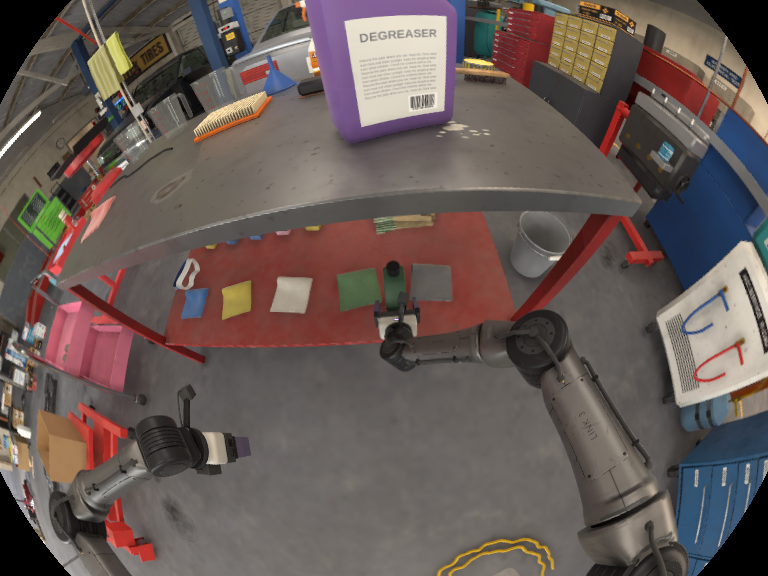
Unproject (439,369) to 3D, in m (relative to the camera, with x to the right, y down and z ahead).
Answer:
(0.230, 0.338, 1.010)

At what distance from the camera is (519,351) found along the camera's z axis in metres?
0.322

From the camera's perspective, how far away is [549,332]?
0.990 ft

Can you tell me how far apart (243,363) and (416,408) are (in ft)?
2.729

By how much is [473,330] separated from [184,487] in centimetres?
156.5

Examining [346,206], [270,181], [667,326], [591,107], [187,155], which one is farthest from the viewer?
[591,107]

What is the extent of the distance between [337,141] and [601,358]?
1414mm

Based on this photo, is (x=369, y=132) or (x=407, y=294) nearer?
(x=369, y=132)

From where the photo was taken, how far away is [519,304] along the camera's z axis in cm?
111.2

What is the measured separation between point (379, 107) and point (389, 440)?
103.3 cm

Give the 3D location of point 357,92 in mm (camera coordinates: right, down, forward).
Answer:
(-33, -241, 251)

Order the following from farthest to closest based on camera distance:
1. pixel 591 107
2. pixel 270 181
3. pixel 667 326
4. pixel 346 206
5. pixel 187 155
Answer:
pixel 591 107 → pixel 667 326 → pixel 187 155 → pixel 270 181 → pixel 346 206

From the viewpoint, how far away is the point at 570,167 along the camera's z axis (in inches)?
11.11

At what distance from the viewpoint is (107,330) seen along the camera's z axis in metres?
1.005

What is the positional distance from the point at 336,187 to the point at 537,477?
1.223 meters

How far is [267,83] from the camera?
53.5 centimetres

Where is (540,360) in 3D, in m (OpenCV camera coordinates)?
(0.208, 0.097, 0.288)

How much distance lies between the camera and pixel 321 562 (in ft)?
1.989

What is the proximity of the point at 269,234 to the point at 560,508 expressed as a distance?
1.801 metres

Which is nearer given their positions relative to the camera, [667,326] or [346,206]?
[346,206]

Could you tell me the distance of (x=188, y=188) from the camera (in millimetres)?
341

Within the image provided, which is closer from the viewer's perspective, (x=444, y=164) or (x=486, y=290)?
(x=444, y=164)

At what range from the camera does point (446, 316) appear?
80.4cm
